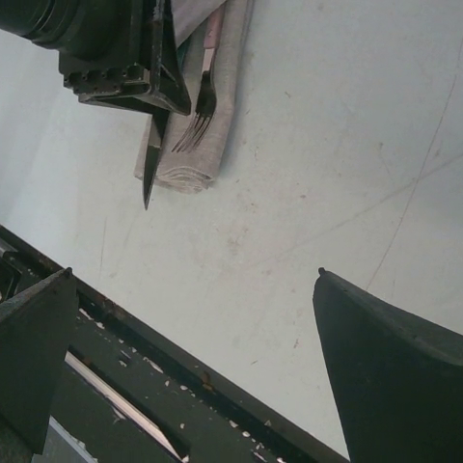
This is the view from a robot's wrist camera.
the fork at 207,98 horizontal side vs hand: right
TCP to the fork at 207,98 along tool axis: 0.243m
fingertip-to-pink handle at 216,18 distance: 0.300m
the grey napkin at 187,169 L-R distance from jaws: 0.007m left
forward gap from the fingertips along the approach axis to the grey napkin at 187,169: 0.187m
